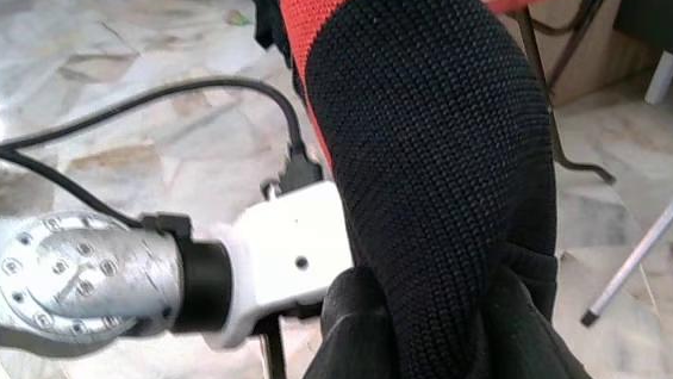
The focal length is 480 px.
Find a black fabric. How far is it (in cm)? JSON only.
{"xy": [425, 97], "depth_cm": 6.4}
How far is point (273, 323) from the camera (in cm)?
26.0
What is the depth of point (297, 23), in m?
0.075
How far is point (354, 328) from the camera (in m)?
0.066
